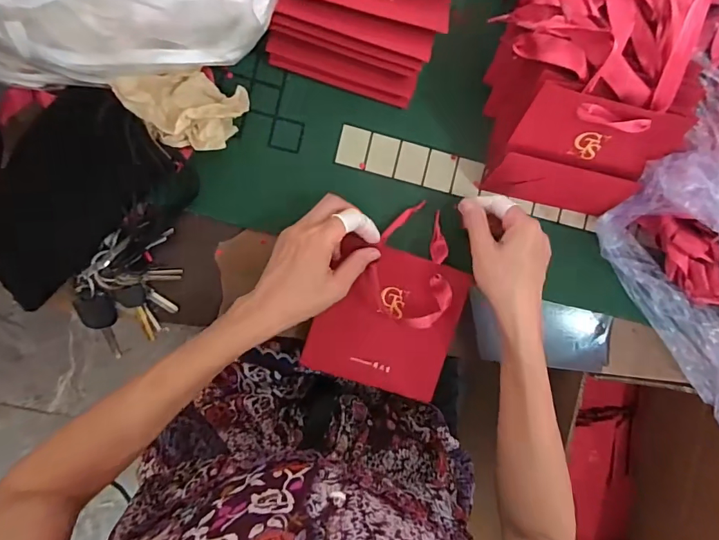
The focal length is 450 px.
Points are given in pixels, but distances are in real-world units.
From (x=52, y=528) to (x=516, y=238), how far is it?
1.316 ft

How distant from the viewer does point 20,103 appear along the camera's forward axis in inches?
17.44

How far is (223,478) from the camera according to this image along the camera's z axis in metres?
0.368

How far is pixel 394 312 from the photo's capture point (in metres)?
0.455

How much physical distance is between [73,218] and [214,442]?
26.6cm

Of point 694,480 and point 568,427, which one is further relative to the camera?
point 694,480

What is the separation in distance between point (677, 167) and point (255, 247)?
0.400 meters

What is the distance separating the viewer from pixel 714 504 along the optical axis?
74.1 centimetres

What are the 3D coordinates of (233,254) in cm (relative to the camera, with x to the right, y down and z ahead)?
(-12.6, -1.6, 46.2)

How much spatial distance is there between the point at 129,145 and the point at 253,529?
1.027 feet

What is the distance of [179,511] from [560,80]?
17.67 inches

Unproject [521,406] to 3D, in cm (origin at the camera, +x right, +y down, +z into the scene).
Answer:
(14.6, 12.2, 39.4)

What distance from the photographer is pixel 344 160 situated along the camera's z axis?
45.7 cm

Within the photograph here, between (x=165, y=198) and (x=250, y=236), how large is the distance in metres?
0.084

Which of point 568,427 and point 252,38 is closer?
point 252,38

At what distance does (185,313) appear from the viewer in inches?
18.01

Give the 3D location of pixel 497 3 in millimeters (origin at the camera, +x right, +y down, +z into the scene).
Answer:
(141, -269, 445)

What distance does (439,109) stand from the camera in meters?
0.458

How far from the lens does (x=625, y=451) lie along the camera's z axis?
84.4cm

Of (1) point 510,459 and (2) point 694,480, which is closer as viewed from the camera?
(1) point 510,459

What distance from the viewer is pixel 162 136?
1.341 feet

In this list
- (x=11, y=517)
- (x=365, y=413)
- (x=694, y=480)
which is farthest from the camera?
(x=694, y=480)

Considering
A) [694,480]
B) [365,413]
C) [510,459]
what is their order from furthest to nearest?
1. [694,480]
2. [365,413]
3. [510,459]
